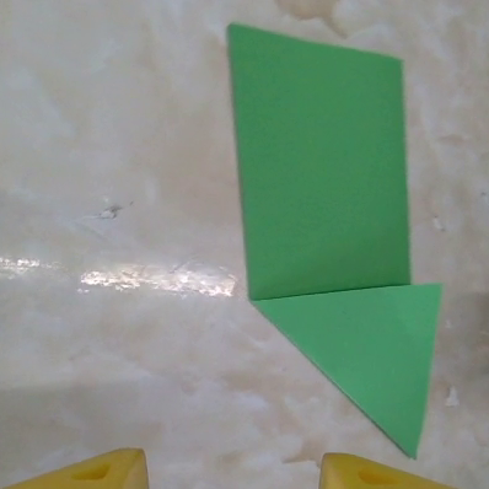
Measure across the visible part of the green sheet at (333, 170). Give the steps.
Physical size ≈ 15.4 cm
Edges: (323, 44), (353, 399)
Size in the image = √((353 - 323)² + (399 - 44)²) = 356 px
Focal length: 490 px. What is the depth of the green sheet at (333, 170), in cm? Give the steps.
Depth = focal length · physical size / size in the image = 490 · 15.4 / 356 = 21.2 cm
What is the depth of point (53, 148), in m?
0.141
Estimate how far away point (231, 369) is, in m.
0.182
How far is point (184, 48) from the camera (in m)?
0.163
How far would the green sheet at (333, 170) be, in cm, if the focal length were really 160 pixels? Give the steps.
Depth = focal length · physical size / size in the image = 160 · 15.4 / 356 = 6.9 cm
